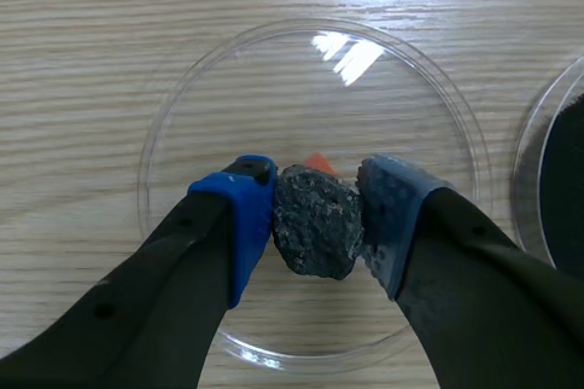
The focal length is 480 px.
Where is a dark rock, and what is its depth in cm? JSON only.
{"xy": [316, 213], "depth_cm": 12.9}
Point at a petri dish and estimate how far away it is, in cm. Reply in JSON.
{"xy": [292, 90], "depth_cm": 13.2}
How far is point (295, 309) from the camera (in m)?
0.133
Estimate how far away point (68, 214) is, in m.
0.130
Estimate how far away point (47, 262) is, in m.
0.130
